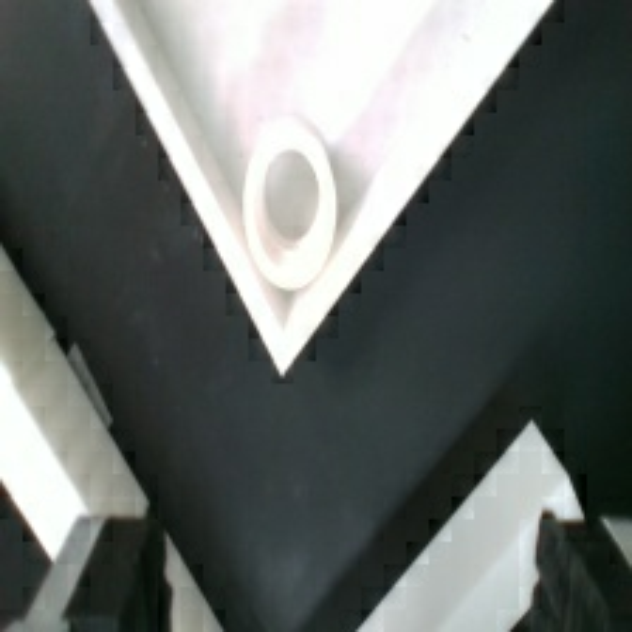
closer: the round socket seen at x=292, y=204 or the surface at x=165, y=114: the surface at x=165, y=114
closer: the tray seen at x=198, y=86 or the surface at x=416, y=475: the tray seen at x=198, y=86
camera range to the surface at x=66, y=325: 19.5cm
3D distance between the round socket seen at x=292, y=204 and the tray seen at x=198, y=86: 4.6cm
